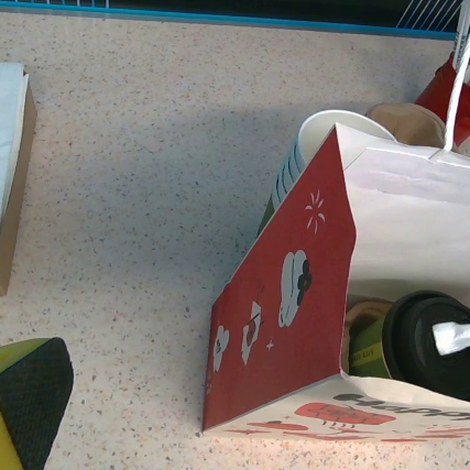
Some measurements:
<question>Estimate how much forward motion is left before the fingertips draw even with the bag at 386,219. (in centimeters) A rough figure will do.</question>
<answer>18</answer>
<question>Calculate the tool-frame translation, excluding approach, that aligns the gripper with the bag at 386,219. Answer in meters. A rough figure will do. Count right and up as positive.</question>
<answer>(0.07, -0.06)</answer>
